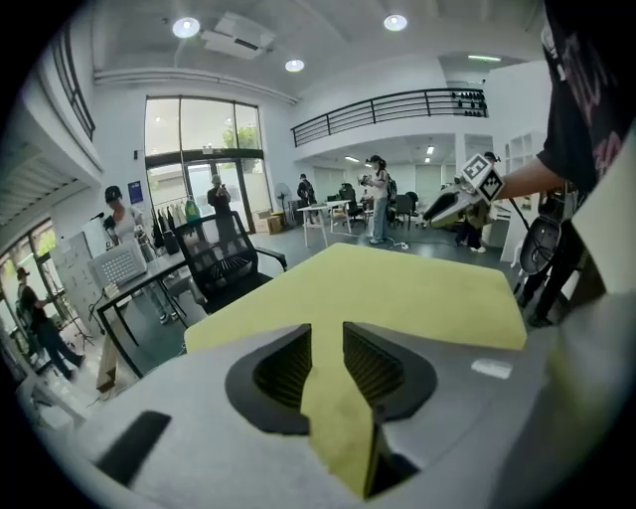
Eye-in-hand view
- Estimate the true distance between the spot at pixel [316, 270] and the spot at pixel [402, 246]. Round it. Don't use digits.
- Two hundred twenty-nine centimetres
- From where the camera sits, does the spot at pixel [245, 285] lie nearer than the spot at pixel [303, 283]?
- No
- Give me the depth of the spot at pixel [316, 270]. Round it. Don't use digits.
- Fifty-two centimetres
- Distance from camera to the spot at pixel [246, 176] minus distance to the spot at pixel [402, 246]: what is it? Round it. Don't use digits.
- One hundred sixty-six centimetres
